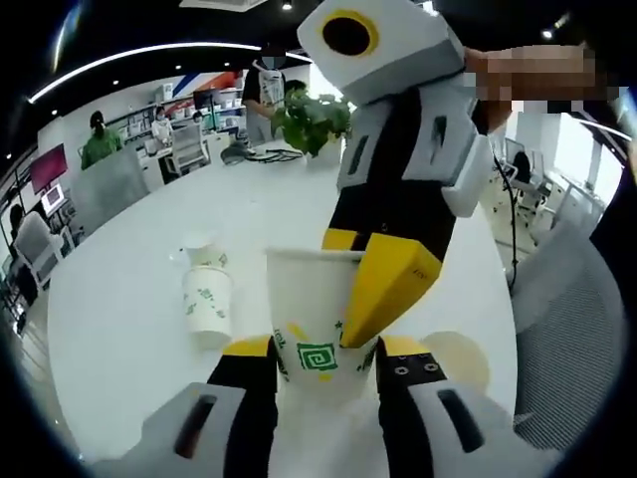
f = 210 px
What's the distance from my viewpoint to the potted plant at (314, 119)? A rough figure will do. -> Approximately 58 centimetres.
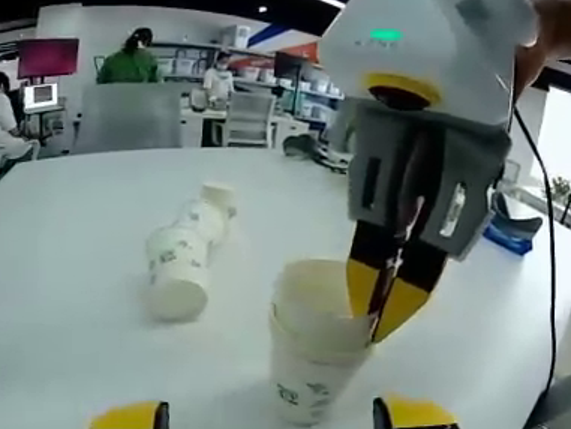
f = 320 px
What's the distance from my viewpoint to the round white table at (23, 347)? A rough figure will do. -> Approximately 20 centimetres.
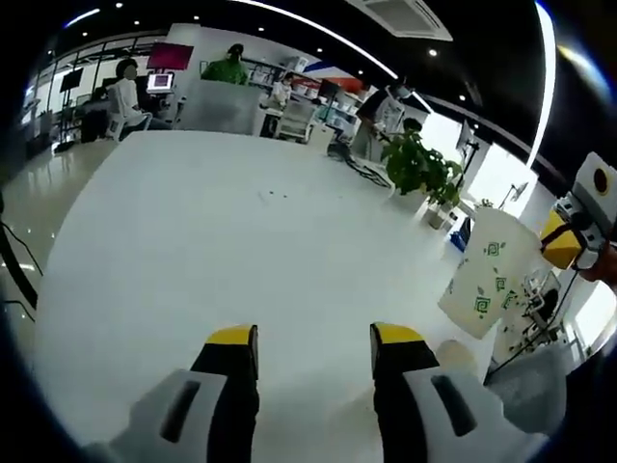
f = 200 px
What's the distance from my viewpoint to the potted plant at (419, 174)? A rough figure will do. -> Approximately 67 centimetres.
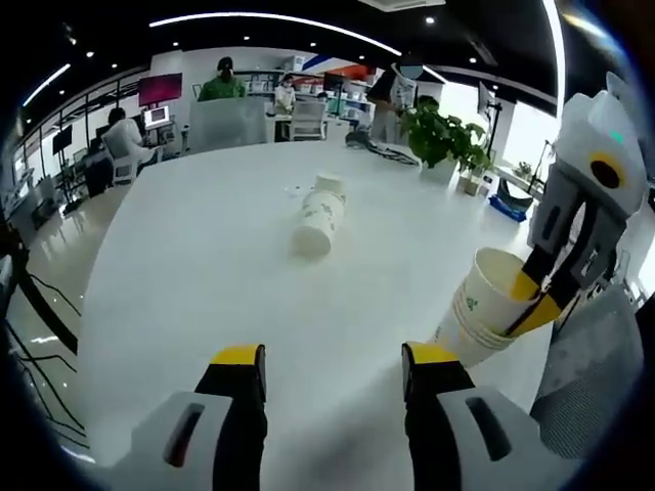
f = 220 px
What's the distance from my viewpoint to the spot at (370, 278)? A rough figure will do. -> Approximately 29 centimetres.
